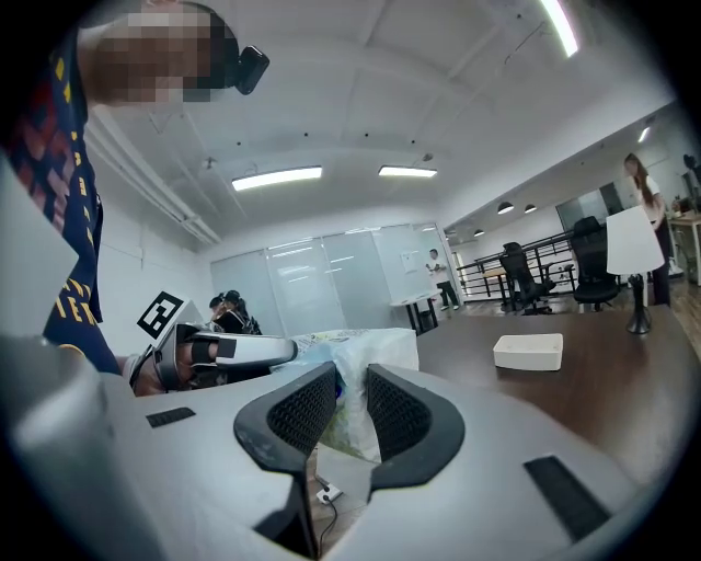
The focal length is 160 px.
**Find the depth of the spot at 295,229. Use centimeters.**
296.8 cm

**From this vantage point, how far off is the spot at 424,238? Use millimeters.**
3834 mm

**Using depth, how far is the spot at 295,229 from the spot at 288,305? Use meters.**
1.418 m

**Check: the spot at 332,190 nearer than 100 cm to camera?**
Nope

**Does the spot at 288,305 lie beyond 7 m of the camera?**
Nope

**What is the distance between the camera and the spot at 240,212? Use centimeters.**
267.0 cm

